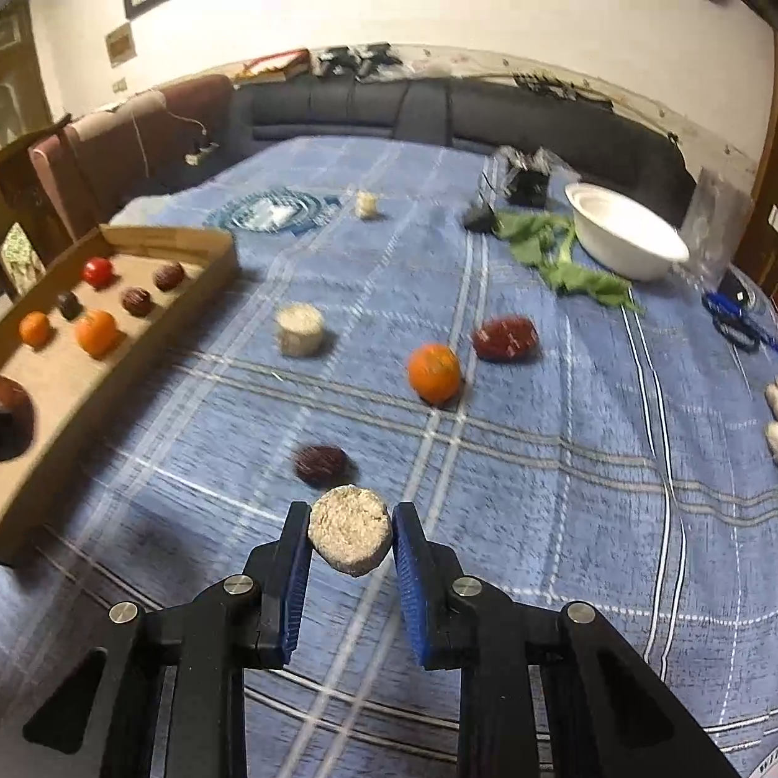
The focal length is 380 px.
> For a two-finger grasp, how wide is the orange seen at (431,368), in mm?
About 30 mm, judging by the image.
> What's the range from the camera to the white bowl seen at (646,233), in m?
It's about 0.297 m away.
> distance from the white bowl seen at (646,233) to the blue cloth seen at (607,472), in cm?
Looks like 32.6 cm.
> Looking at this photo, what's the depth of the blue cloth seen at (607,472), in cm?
Close to 18.0 cm.
